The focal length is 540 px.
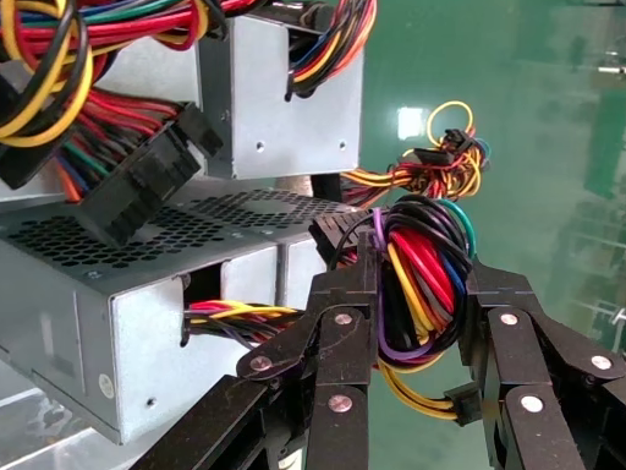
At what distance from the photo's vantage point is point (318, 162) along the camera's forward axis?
272mm

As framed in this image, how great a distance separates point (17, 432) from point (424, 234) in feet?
0.997

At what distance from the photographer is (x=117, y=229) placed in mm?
185

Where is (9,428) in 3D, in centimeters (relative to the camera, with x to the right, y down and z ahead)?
(-17.8, 11.5, 33.5)

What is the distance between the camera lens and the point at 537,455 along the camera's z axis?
0.080 meters

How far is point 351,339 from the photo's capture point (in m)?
0.112

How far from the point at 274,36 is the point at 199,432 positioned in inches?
7.36

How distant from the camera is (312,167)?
269 mm

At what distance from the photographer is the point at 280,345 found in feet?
0.379

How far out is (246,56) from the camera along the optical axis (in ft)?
0.738

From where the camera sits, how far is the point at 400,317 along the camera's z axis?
0.151 m

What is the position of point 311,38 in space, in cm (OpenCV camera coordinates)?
(0.0, -9.6, 26.6)

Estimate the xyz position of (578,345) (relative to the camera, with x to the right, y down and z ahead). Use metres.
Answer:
(0.057, 0.024, 0.107)

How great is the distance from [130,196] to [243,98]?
2.72 inches

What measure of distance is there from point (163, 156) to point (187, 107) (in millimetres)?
21

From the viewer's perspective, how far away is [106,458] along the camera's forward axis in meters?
0.382
